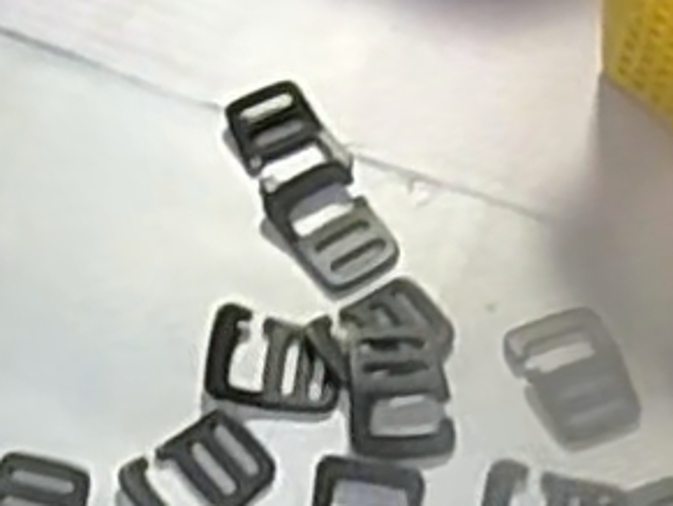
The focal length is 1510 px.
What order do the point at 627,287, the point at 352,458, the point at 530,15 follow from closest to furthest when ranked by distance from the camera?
the point at 352,458 < the point at 627,287 < the point at 530,15

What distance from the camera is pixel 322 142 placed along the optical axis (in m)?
0.53

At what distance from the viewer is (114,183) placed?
0.52m

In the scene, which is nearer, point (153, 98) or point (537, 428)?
point (537, 428)

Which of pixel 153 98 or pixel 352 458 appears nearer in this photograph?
pixel 352 458

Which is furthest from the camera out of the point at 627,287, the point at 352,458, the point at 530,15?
the point at 530,15

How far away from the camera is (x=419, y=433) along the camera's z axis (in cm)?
47.4

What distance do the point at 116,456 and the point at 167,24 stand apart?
17.3 cm

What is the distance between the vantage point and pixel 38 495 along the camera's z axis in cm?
45.2

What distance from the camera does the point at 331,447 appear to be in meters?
0.47

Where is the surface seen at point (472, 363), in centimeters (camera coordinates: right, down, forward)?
(4.4, 3.6, 49.0)

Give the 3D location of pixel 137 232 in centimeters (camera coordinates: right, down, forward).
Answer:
(-6.7, -0.7, 50.8)

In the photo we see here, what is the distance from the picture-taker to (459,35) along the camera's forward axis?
22.10 inches

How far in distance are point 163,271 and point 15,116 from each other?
3.14 inches

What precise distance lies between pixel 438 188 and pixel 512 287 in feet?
0.15

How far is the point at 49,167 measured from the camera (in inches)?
20.34

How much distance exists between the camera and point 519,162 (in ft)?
1.74

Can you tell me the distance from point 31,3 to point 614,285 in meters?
0.23

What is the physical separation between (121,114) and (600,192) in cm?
16.9

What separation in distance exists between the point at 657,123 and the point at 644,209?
34mm

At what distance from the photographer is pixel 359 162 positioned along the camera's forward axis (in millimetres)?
526

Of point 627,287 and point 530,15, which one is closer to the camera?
point 627,287

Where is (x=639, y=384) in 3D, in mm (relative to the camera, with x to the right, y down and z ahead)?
(98, 43, 494)
